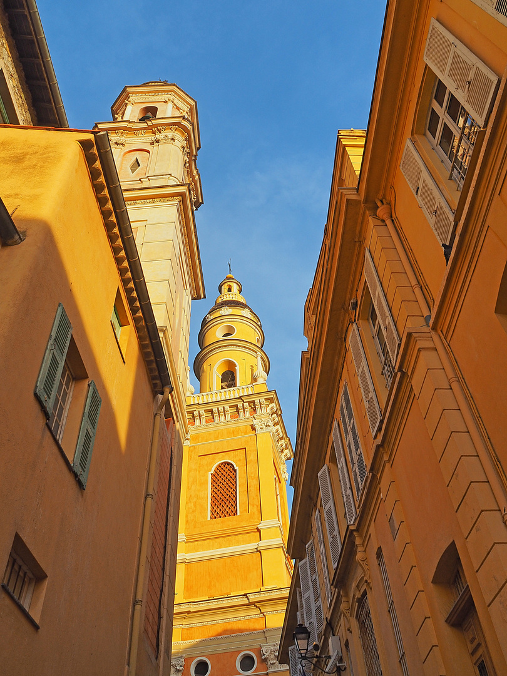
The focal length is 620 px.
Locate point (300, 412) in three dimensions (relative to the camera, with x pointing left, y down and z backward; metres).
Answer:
(-1.17, 1.87, -15.41)

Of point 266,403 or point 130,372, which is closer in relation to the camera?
point 130,372

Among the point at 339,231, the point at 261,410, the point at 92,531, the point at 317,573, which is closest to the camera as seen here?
the point at 92,531

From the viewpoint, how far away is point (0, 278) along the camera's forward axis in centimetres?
669

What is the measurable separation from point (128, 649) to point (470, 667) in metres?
5.41

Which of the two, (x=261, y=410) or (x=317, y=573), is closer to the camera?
(x=317, y=573)

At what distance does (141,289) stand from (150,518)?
4.30m

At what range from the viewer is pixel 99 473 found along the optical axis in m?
8.95

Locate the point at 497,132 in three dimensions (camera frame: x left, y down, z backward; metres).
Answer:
(-2.33, -1.96, -5.87)

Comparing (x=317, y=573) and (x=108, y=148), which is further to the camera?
(x=317, y=573)

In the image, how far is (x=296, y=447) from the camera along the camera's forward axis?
1639cm

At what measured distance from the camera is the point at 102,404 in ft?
30.6

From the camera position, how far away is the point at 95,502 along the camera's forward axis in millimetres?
8656

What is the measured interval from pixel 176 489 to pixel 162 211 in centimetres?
870

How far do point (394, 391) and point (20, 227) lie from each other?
5194 mm

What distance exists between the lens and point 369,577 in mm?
10312

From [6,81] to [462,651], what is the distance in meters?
10.8

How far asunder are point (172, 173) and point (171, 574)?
13.3 metres

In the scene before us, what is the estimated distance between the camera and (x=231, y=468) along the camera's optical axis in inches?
1202

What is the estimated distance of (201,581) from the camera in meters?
26.4

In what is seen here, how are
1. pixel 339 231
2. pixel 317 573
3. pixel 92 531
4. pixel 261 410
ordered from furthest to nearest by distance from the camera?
pixel 261 410
pixel 317 573
pixel 339 231
pixel 92 531

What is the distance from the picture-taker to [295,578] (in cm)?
1828

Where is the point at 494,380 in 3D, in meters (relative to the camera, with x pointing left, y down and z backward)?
(-2.38, 0.42, -6.09)
